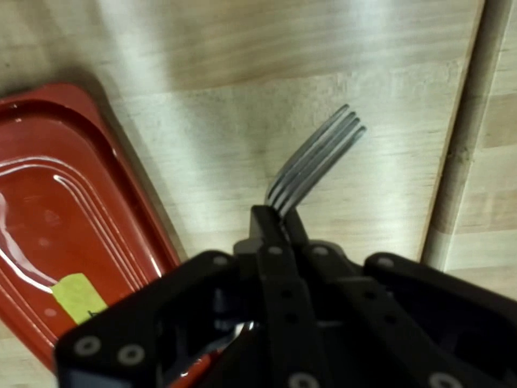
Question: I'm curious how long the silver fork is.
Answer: Estimated 5 centimeters.

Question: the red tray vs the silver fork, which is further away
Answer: I'd go with the red tray.

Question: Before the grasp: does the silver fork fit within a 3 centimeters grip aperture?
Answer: yes

